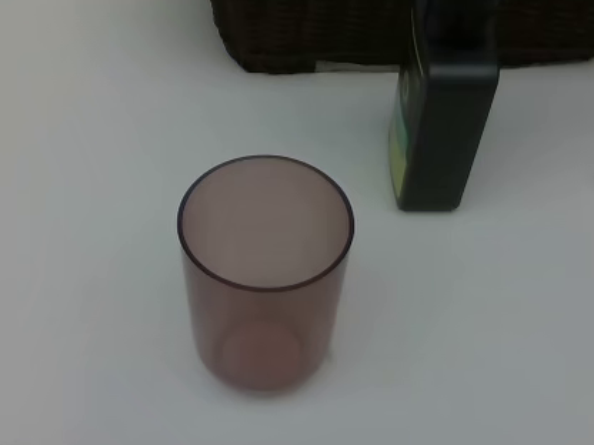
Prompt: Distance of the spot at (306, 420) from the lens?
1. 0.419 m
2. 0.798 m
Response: 1. 0.419 m

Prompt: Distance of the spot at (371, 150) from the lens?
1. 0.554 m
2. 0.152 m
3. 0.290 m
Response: 1. 0.554 m

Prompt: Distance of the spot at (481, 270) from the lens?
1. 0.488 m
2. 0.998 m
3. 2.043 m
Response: 1. 0.488 m

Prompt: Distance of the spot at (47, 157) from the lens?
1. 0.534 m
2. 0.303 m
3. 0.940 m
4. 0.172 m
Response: 1. 0.534 m

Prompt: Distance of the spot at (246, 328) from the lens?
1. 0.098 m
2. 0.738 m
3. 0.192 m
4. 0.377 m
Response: 4. 0.377 m

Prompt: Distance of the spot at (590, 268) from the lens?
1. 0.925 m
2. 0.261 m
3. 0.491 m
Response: 3. 0.491 m

